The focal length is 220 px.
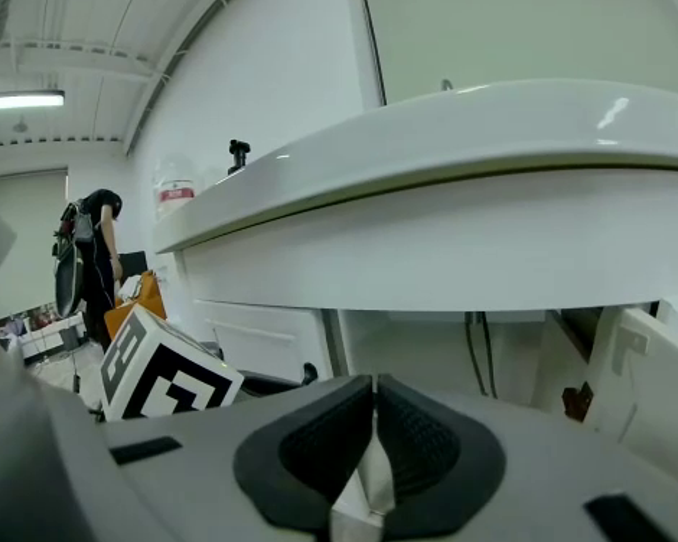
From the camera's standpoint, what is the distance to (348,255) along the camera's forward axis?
6.79 inches

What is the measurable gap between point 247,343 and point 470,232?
0.309m

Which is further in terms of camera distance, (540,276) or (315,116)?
(315,116)

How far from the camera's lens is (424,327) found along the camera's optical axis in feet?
2.050

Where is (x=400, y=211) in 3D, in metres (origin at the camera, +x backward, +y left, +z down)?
(-0.143, -0.042, -0.042)

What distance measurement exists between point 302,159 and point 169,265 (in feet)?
3.761

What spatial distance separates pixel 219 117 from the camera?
1.031 meters

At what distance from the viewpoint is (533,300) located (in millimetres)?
105

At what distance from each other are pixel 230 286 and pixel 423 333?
56.2 centimetres

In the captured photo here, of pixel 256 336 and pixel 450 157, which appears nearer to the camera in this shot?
pixel 450 157

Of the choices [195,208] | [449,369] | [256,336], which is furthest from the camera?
[449,369]

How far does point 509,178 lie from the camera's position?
3.97 inches

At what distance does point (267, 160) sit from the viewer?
165 mm

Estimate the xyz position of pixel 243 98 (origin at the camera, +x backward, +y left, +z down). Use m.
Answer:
(-0.903, 0.507, -0.851)

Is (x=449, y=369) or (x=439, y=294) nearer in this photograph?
(x=439, y=294)

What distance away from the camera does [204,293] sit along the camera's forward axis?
33.5 centimetres

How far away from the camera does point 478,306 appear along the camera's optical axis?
126mm

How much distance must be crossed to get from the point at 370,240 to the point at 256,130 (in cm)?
103.1

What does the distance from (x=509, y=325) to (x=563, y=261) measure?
0.522 m

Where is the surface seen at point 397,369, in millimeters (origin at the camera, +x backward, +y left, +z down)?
(-694, -195, 343)

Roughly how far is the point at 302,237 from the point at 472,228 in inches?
5.43

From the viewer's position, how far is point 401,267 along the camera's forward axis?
0.151 metres

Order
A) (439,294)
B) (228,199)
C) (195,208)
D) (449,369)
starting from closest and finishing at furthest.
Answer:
1. (439,294)
2. (228,199)
3. (195,208)
4. (449,369)
